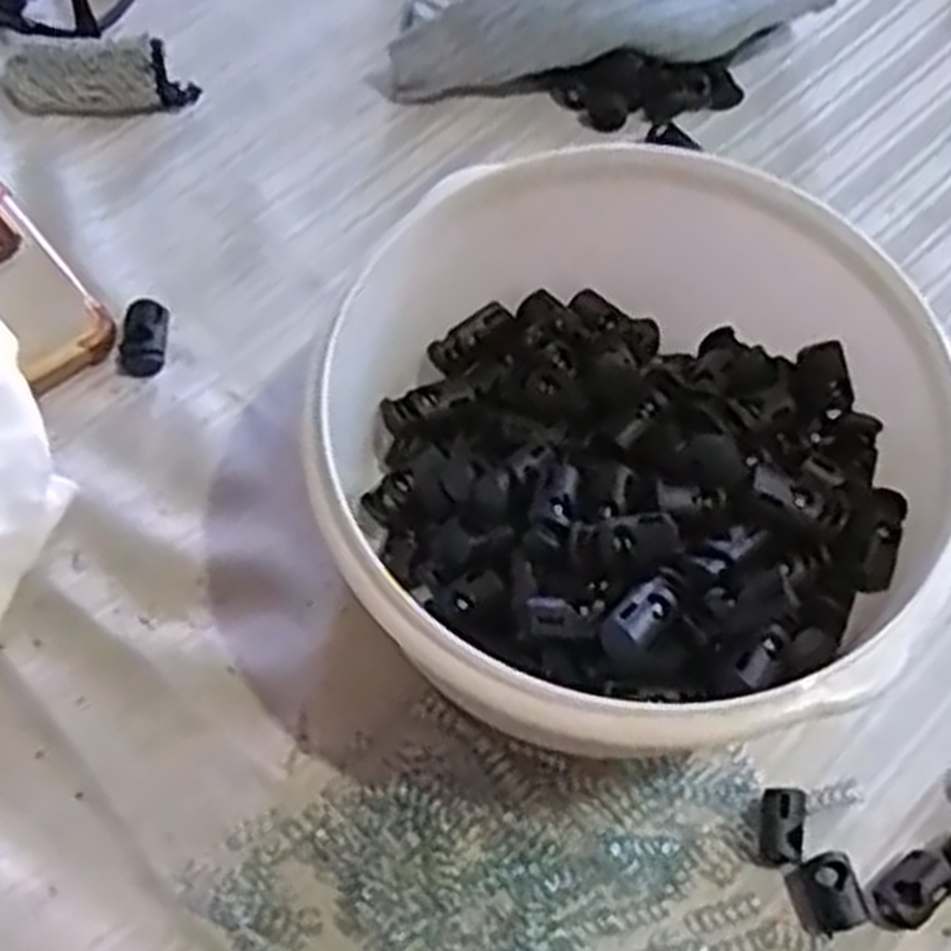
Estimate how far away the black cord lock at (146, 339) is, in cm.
37.6
